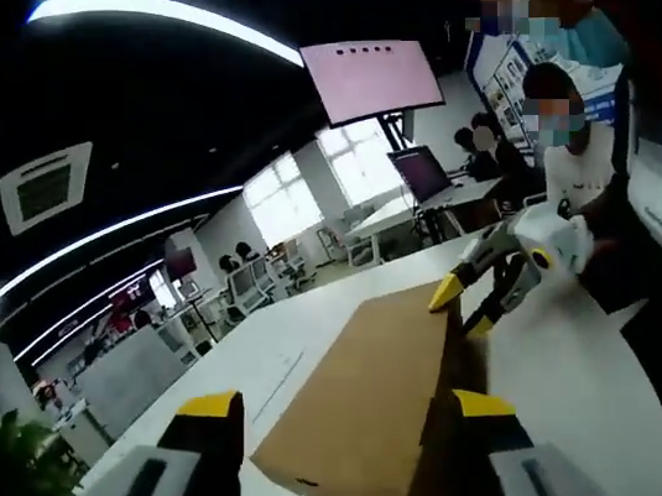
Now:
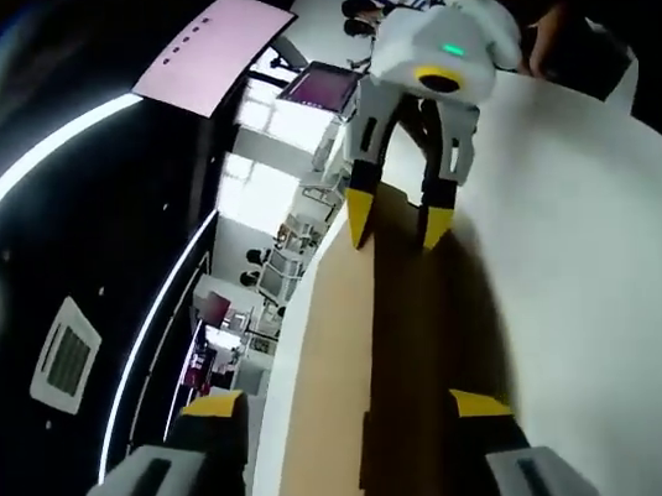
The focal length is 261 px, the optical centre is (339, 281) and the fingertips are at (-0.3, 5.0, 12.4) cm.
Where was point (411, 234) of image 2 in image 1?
[460, 323]
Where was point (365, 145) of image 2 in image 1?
[479, 259]
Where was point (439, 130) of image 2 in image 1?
[515, 279]
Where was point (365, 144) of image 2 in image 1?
[480, 259]
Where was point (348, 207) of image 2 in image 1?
[447, 285]
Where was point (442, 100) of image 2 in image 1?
[529, 264]
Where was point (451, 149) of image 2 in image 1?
[513, 291]
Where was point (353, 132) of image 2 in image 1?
[479, 248]
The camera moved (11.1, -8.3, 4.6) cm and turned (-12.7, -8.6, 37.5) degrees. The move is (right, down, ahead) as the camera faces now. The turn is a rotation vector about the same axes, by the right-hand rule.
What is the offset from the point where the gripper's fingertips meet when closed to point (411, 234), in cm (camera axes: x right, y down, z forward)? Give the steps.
In image 1: (460, 323)
Lens distortion: too large to triangulate
Estimated depth ≈ 22.0 cm
Right of the camera ≈ 6.3 cm
Down from the camera ≈ -4.1 cm
Offset = (right, down, depth) − fingertips = (6.3, -4.1, 22.0) − (-0.3, 5.0, 12.4) = (6.6, -9.1, 9.6) cm
If I closed now, would that point be between the fingertips? no
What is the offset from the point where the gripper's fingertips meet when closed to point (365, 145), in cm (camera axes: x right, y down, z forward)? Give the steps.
In image 1: (479, 259)
Lens distortion: too large to triangulate
Estimated depth ≈ 17.1 cm
Right of the camera ≈ 1.9 cm
Down from the camera ≈ -9.9 cm
Offset = (right, down, depth) − fingertips = (1.9, -9.9, 17.1) − (-0.3, 5.0, 12.4) = (2.2, -14.9, 4.7) cm
If I closed now, would that point be between the fingertips? no
